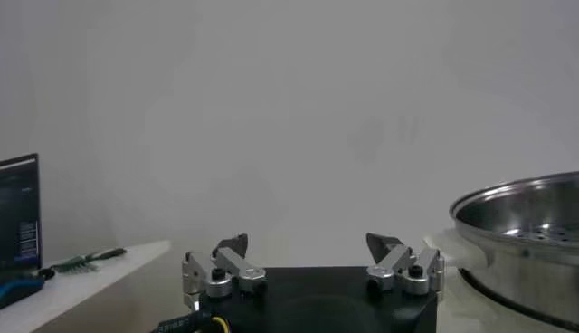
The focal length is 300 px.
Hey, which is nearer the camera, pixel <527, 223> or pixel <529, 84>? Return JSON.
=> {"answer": "pixel <527, 223>"}
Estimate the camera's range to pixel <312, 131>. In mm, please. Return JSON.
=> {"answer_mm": 683}
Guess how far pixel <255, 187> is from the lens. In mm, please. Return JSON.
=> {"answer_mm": 713}
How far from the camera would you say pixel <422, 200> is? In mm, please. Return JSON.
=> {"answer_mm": 659}
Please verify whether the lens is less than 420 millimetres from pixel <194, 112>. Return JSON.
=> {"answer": false}
